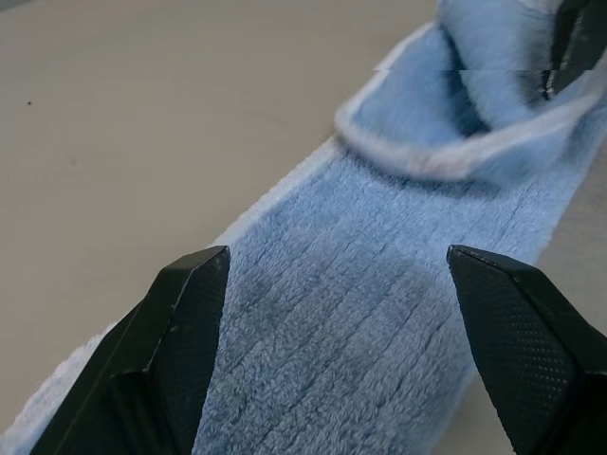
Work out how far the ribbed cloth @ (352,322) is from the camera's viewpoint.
It's 12.1 cm away.

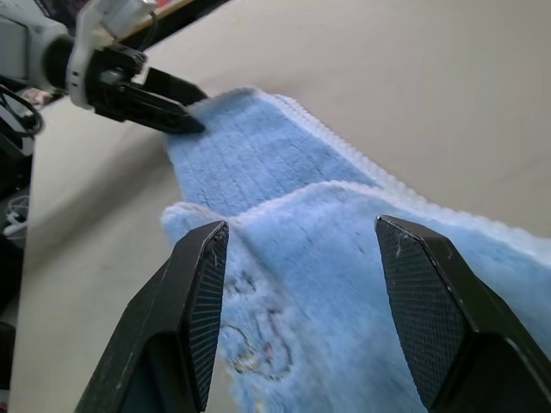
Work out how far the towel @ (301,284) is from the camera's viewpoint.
It's 14.3 cm away.

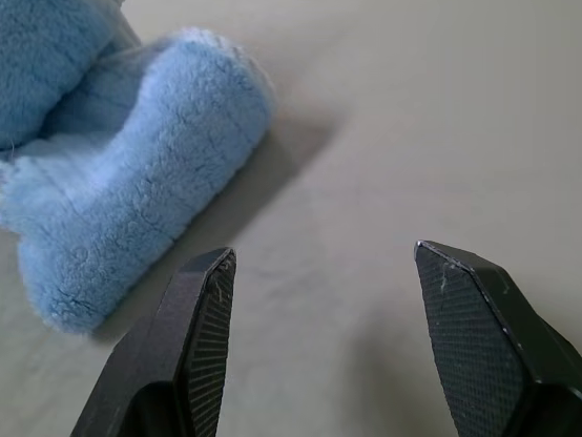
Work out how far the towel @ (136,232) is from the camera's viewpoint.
It's 13.8 cm away.

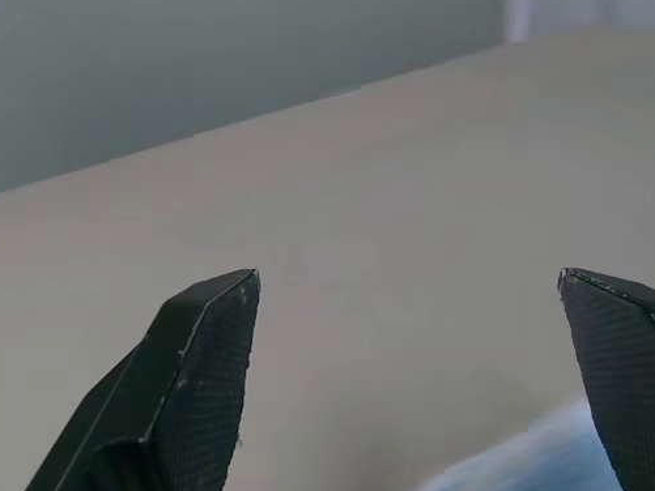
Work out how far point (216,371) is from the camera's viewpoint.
It's 7.7 cm away.

